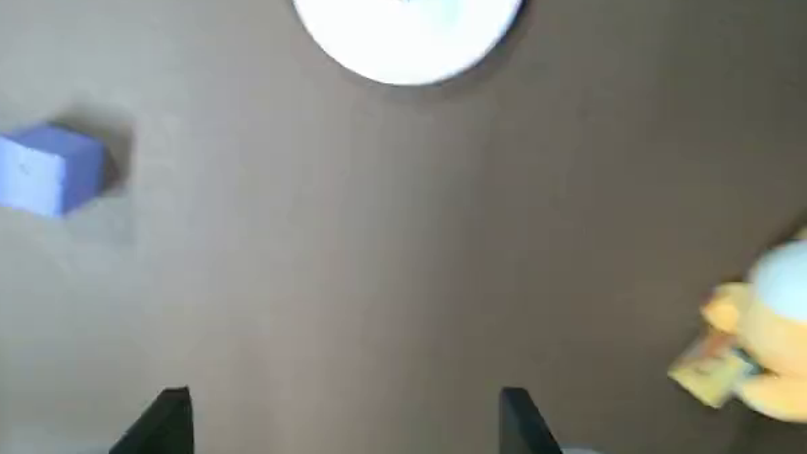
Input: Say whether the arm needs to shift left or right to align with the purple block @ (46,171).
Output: left
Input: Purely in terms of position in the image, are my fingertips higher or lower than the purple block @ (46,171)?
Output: lower
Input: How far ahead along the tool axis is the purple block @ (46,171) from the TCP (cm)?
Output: 28.0 cm
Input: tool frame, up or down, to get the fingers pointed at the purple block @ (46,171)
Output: up
